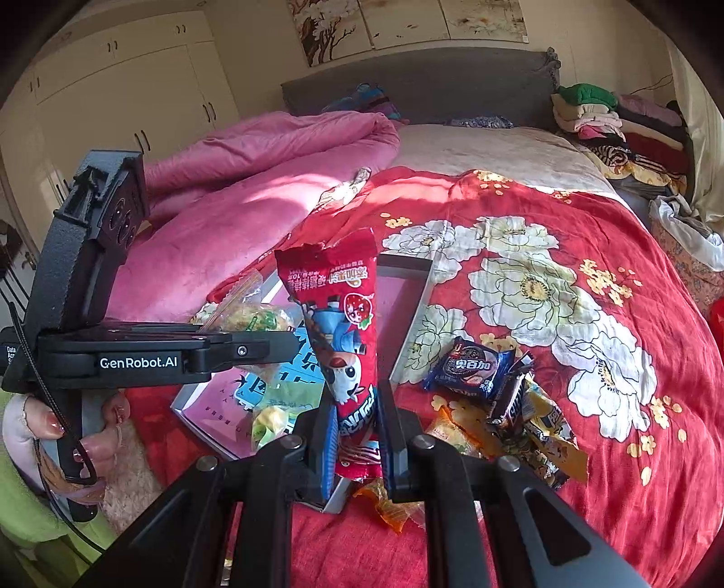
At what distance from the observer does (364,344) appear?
0.099m

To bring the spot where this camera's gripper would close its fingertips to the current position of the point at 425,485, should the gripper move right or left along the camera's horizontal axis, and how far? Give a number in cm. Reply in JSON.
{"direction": "right", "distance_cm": 1.8}

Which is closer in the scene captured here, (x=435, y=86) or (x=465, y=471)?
(x=465, y=471)

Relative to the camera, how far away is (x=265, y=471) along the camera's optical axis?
0.064 m

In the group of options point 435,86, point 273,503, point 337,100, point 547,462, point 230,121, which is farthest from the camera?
point 230,121

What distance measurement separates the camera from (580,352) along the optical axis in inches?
8.22

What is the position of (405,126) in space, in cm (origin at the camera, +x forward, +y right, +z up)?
(150.6, 31.1, 125.3)

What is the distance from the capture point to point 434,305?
32.6 centimetres

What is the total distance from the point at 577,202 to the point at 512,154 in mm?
468

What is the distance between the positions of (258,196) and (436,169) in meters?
0.507

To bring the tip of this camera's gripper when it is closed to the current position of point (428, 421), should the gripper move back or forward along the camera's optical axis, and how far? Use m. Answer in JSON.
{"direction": "forward", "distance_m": 0.097}

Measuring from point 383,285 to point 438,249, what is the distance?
109mm

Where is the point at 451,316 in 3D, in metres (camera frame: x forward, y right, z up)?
(0.304, 0.106, 0.000)

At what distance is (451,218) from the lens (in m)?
0.458

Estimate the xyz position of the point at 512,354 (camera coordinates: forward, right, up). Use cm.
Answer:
(23.0, 14.4, -3.5)

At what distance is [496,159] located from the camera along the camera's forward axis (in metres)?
0.727

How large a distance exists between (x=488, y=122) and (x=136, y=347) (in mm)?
1889

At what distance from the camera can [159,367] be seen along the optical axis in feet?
0.280

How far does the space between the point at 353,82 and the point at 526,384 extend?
87.46 inches

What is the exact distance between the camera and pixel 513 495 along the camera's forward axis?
0.052 meters

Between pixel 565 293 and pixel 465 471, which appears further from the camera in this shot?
pixel 565 293

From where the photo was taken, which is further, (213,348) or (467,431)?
(467,431)

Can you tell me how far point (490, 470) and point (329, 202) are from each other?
1.975ft

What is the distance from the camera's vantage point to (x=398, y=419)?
0.091 m

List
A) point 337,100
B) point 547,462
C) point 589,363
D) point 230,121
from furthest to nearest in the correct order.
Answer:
point 230,121 > point 337,100 > point 589,363 > point 547,462

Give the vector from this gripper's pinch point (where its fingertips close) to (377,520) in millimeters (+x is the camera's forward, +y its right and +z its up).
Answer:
(45, 14, -122)

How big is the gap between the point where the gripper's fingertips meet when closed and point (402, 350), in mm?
128
